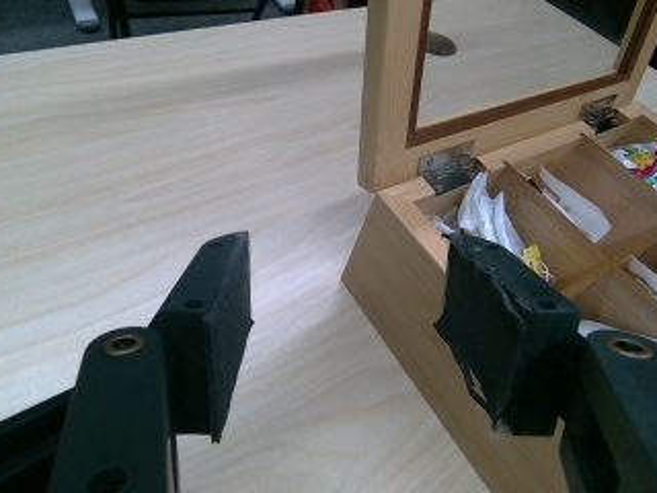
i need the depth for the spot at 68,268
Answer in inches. 9.1 inches
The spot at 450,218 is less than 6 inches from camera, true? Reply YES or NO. NO
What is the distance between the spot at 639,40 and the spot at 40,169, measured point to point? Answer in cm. 37.8 centimeters
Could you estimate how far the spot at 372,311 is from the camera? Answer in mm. 243 millimeters
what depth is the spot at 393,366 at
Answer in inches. 9.2 inches
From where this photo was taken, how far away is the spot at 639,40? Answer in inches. 11.0 inches
